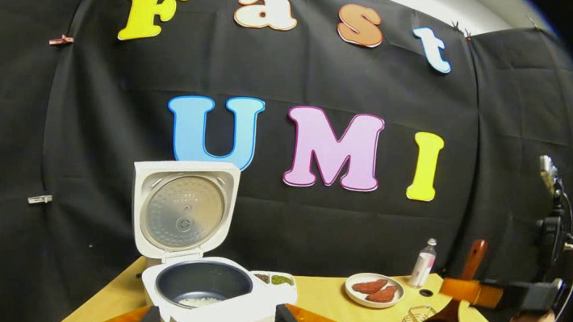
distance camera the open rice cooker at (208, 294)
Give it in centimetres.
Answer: 53.3 cm.
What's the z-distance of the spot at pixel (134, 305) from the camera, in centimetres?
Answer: 46.1 cm.
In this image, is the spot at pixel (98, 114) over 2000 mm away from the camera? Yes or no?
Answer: No.
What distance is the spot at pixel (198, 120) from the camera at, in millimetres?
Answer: 835 mm.
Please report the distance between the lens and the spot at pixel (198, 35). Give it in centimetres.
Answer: 82.2 cm.
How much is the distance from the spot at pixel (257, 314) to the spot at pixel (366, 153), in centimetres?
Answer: 71.2 cm.
